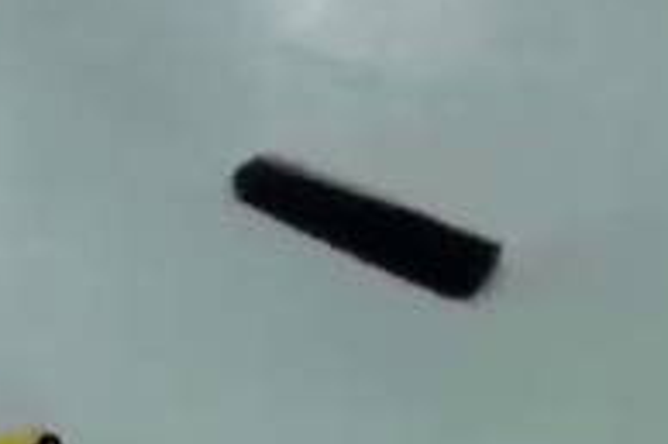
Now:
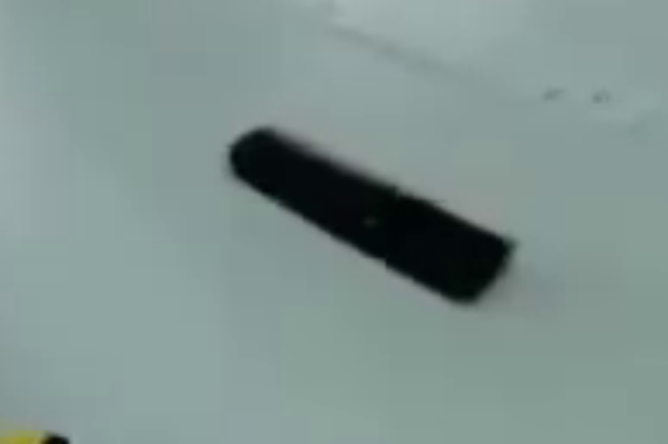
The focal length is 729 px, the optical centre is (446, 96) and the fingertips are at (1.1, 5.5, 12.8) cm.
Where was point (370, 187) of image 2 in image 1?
[365, 203]
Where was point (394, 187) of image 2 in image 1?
[387, 202]
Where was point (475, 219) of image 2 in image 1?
[463, 225]
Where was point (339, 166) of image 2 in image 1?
[335, 186]
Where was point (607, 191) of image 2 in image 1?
[581, 193]
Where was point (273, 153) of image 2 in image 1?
[272, 177]
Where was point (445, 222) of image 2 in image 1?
[437, 229]
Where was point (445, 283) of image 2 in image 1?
[440, 284]
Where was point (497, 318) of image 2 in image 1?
[489, 314]
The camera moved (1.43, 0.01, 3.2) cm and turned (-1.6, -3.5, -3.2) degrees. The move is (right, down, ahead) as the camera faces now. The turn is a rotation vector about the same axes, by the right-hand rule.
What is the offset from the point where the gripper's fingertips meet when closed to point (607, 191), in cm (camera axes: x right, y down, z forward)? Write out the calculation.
Match in image 1: (581, 193)
Lens distortion: too large to triangulate
Depth by eye: about 38.5 cm
Right of the camera: about 8.7 cm
Down from the camera: about 5.1 cm
Offset = (right, down, depth) - fingertips = (8.7, 5.1, 38.5) - (1.1, 5.5, 12.8) = (7.6, -0.4, 25.7) cm
Between the fingers? no
